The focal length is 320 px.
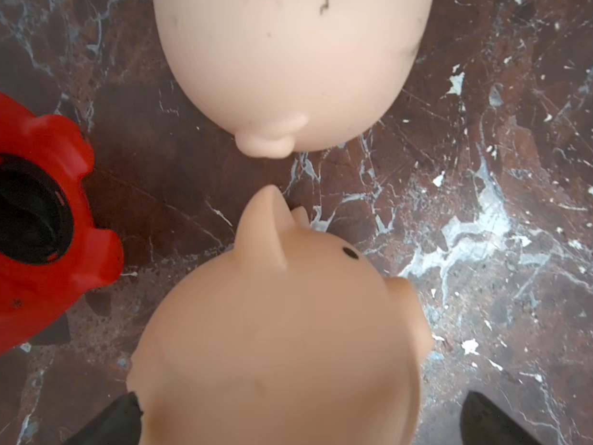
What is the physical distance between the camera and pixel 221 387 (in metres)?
0.096

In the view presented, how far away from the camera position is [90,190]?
187 mm

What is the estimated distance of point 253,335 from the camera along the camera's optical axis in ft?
0.322

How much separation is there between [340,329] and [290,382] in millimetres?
21

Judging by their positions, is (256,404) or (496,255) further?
(496,255)

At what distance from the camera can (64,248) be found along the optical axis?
0.144m

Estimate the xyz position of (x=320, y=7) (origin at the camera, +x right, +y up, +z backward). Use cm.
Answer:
(0.6, 5.2, -8.5)

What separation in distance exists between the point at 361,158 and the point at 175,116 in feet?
0.352

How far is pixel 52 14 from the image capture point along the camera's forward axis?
0.180 metres

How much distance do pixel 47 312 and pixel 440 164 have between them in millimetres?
203

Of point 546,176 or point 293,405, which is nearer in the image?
point 293,405

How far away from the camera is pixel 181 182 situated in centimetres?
18.6

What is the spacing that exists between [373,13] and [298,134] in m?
0.038

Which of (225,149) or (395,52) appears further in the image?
(225,149)

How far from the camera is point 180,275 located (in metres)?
0.191

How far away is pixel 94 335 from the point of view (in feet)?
0.637

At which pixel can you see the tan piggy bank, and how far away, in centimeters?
(277, 365), 9.6 centimeters

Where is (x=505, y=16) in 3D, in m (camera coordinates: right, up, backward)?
(0.114, 0.105, -0.177)
